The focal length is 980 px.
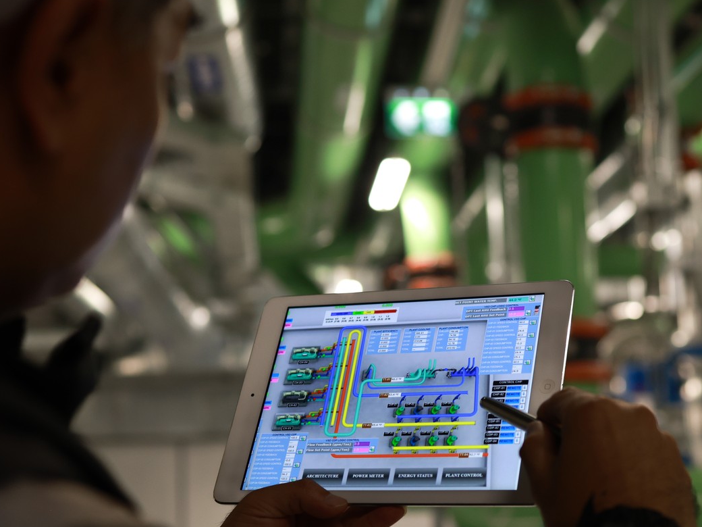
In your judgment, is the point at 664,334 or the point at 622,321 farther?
the point at 622,321

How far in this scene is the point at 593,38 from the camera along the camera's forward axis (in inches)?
161

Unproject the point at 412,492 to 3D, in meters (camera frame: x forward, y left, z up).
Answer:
(0.89, -0.06, -0.21)

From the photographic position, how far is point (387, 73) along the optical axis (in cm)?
582

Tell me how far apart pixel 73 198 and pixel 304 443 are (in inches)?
19.3

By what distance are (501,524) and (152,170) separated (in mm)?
2213

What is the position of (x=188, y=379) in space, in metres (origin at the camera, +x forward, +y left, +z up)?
(8.48, 1.35, -0.98)

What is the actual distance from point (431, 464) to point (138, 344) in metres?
8.05

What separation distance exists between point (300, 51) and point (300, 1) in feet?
3.23

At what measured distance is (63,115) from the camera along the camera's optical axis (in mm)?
519

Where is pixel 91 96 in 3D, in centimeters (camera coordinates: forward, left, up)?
(53, 13, 9)

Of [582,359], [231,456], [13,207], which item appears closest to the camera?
[13,207]

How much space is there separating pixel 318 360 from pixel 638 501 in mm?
440

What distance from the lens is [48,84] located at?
0.51 m

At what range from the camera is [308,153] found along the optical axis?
16.6ft

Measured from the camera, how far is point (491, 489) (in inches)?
34.3

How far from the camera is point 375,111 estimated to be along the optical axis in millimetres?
5840

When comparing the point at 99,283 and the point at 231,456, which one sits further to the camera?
the point at 99,283

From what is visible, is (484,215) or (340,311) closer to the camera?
(340,311)

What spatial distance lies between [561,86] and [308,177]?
247 cm

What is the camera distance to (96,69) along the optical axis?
53 centimetres

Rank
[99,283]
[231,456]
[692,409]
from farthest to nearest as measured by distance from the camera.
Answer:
[99,283] > [692,409] > [231,456]

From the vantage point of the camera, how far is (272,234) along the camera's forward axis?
695 cm
